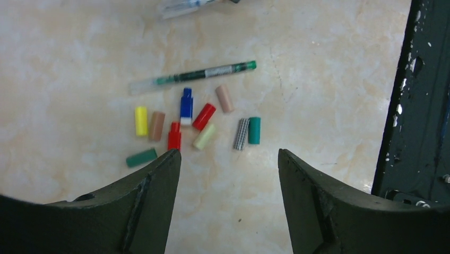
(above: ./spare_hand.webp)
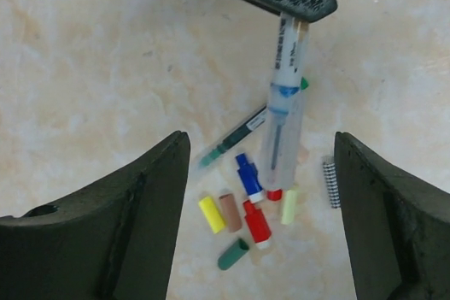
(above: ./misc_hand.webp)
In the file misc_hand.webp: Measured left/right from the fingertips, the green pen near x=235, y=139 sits 2.1 centimetres left.
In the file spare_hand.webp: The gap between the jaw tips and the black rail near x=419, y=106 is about 27.3 centimetres.
